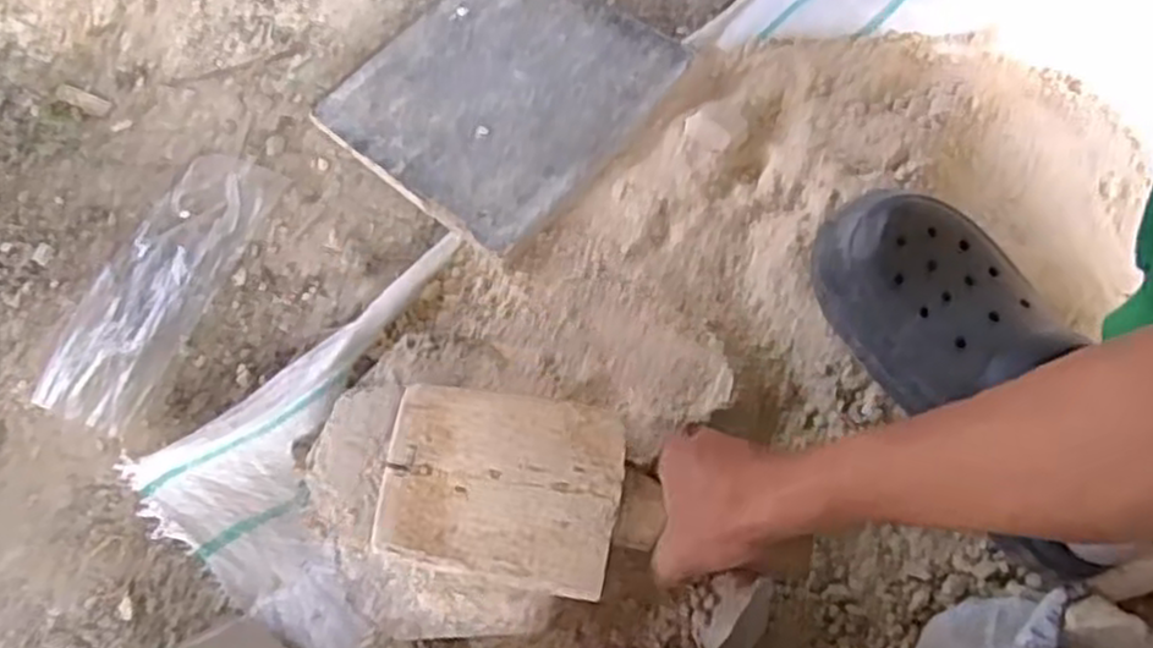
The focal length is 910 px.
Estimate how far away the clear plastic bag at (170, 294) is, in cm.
73.3
